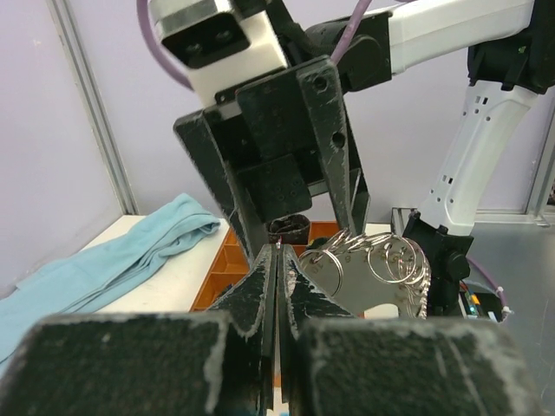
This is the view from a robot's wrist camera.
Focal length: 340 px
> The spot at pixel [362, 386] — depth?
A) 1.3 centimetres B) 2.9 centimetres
B) 2.9 centimetres
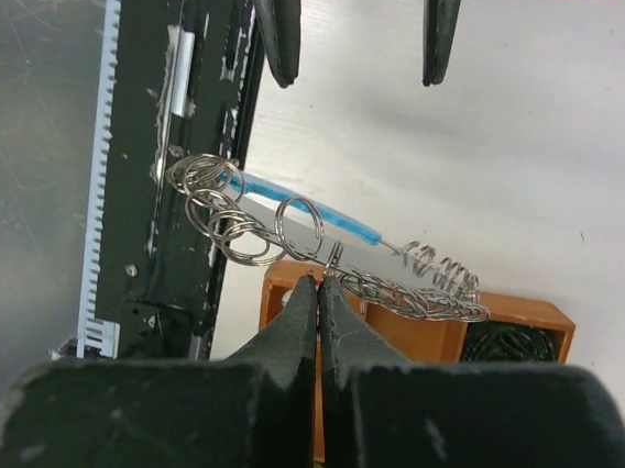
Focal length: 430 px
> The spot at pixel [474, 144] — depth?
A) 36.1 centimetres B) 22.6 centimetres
A) 36.1 centimetres
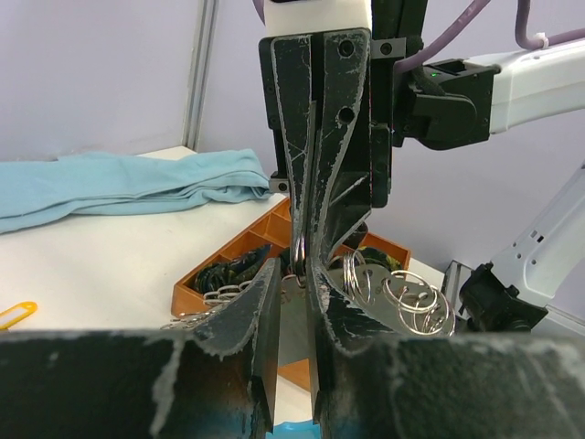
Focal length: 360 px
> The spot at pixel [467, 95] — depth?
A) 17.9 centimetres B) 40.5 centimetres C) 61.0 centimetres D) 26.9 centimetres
D) 26.9 centimetres
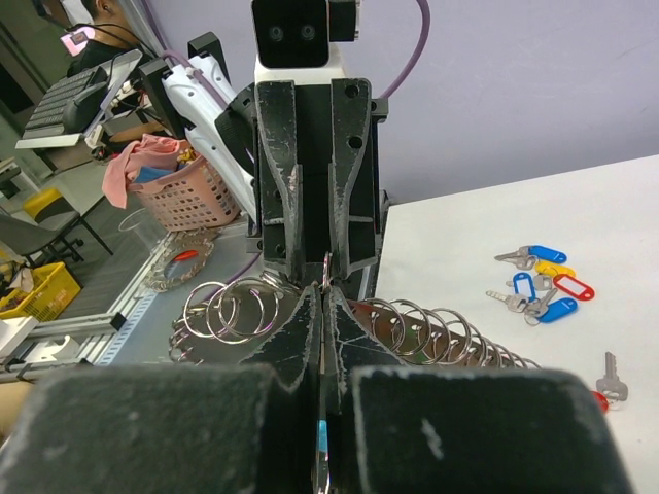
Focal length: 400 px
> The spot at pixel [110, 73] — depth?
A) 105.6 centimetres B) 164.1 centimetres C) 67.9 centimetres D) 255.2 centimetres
C) 67.9 centimetres
